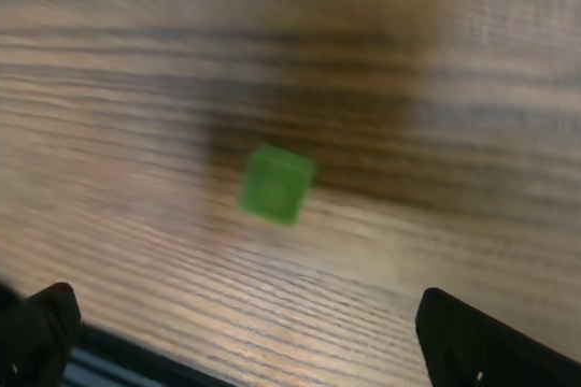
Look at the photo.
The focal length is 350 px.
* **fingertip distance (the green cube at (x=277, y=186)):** 6 cm
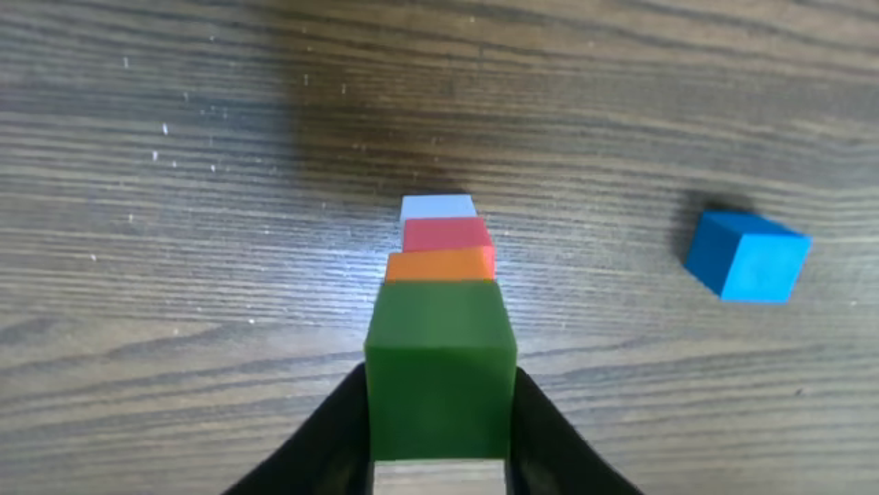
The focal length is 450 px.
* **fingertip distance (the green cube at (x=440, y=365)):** 2 cm
